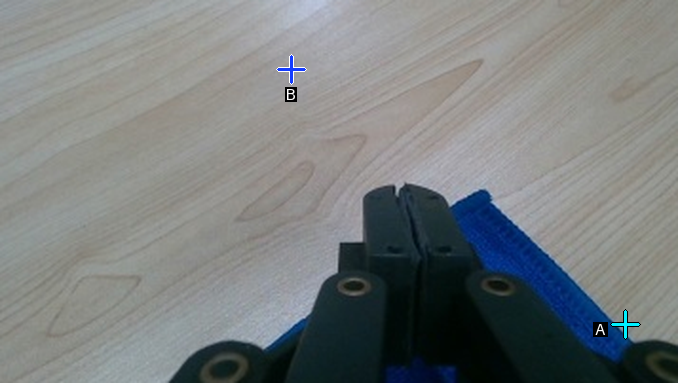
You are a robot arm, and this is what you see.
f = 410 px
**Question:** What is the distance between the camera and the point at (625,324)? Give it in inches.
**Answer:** 5.5 inches

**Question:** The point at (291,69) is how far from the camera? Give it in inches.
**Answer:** 7.4 inches

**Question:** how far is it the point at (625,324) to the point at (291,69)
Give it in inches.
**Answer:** 6.6 inches

